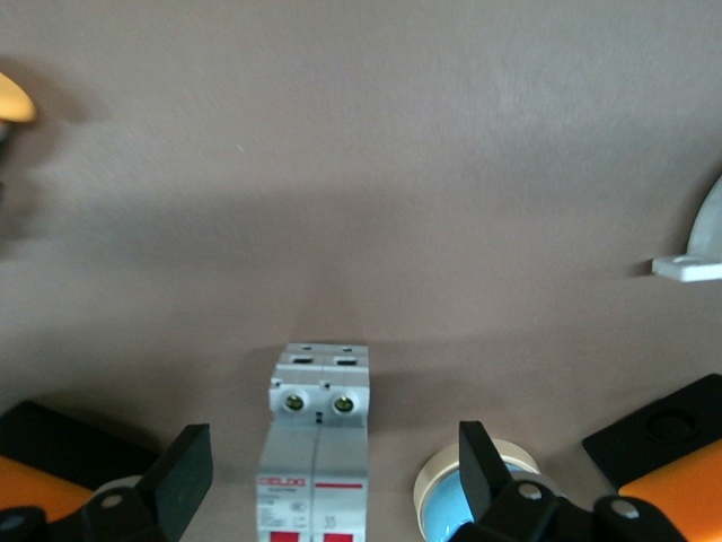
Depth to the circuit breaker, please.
About 145 millimetres.
